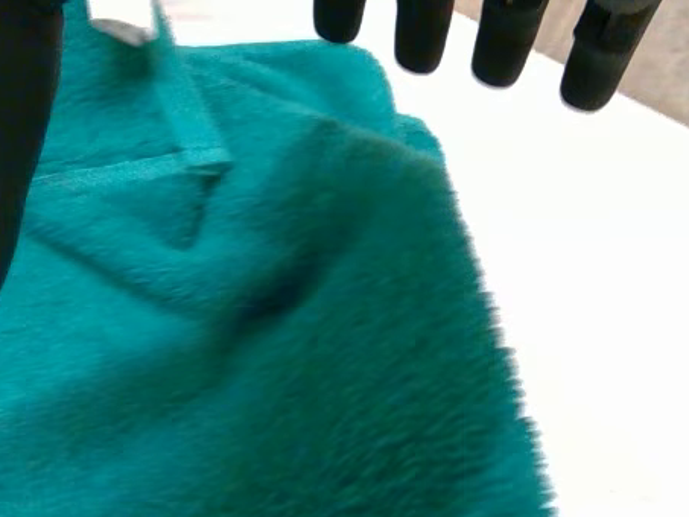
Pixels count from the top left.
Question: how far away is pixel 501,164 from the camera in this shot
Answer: 460 millimetres

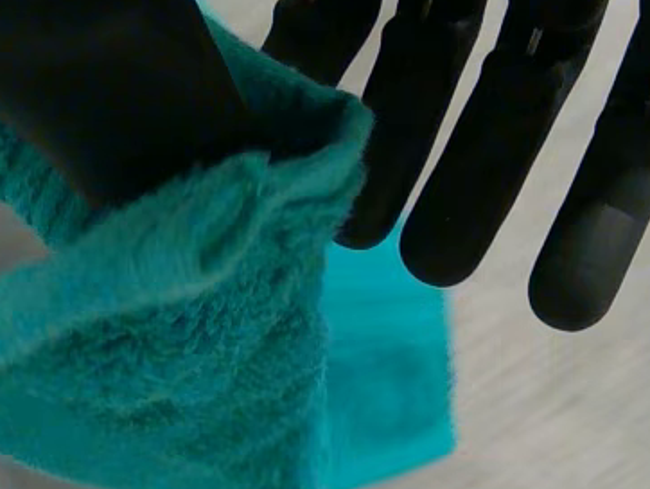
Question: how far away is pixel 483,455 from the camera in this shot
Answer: 470 millimetres

